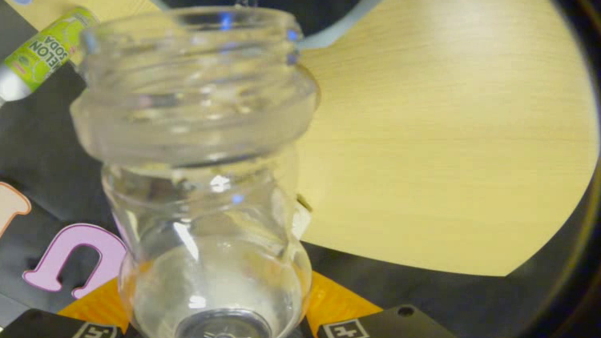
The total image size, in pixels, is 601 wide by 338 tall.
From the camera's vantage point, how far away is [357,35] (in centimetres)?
16.1

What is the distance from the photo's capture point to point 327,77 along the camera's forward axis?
0.21 m

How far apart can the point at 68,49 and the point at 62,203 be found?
1.598 ft

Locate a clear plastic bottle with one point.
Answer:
(204, 183)

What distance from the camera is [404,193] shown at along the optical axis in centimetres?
32.5

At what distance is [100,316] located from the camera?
6.1 centimetres

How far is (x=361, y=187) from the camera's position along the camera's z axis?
358 millimetres

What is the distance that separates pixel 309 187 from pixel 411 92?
26.1 centimetres

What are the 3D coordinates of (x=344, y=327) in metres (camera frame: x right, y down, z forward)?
(0.020, 0.061, 0.074)

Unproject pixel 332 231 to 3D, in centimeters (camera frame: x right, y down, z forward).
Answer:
(7.7, 15.8, 58.0)

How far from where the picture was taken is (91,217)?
505 millimetres

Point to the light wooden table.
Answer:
[465,142]

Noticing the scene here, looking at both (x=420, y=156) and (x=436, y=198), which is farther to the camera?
(x=436, y=198)

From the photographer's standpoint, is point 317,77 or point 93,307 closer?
point 93,307

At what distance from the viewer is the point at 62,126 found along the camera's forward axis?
0.42 meters

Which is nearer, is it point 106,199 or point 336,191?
point 336,191

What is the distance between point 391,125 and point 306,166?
0.520 feet

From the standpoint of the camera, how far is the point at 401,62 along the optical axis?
166 mm

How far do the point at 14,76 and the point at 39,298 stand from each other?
69.6cm
